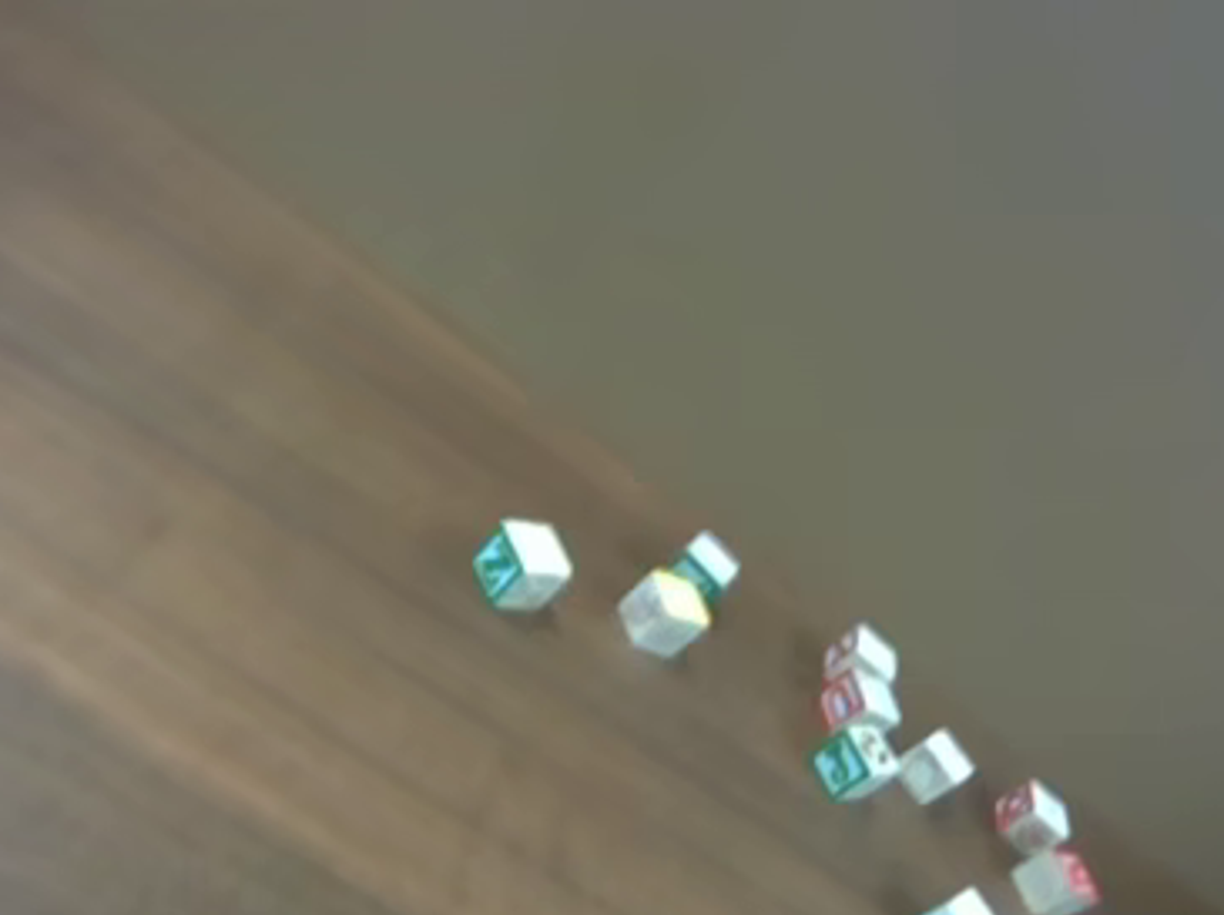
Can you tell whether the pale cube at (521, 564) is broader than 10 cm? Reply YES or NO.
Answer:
NO
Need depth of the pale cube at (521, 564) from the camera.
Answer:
Maybe 49.2 cm.
